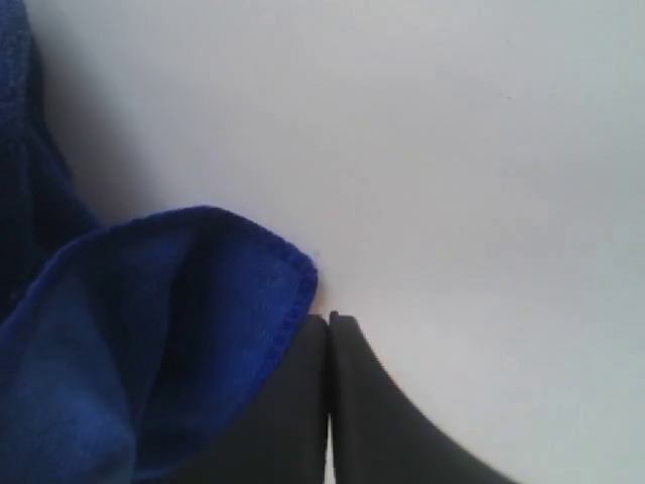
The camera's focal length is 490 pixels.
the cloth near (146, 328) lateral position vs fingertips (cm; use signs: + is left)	5.6
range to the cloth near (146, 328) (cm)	15.7
